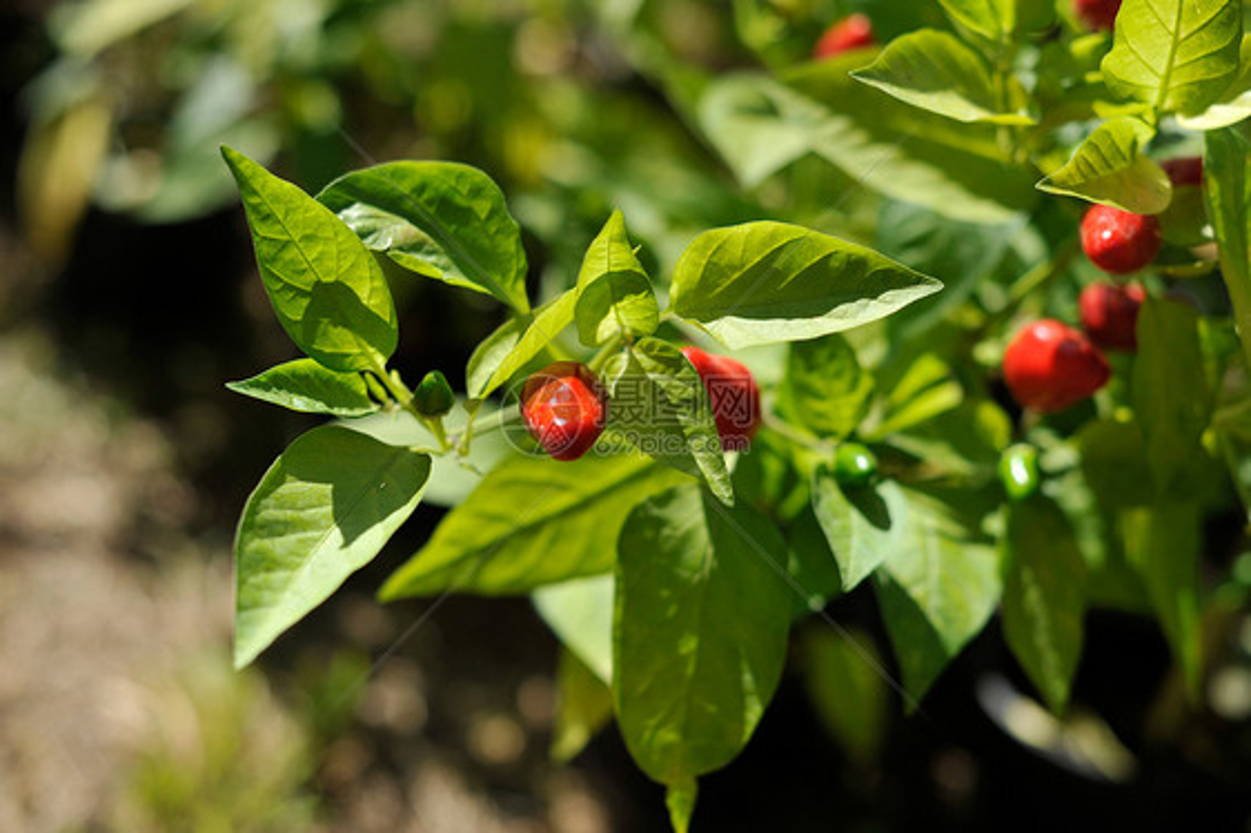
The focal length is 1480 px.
**will need to grip the ripe red pepper at column 1054, row 366, how wide is it
Use m.**
0.017

**I want to know how far the broad green leaf at column 860, row 139 is from the camera. Use m.**
0.286

**How far is the ripe red pepper at column 1054, row 366 from where the picture was taken? Use m.**
0.273

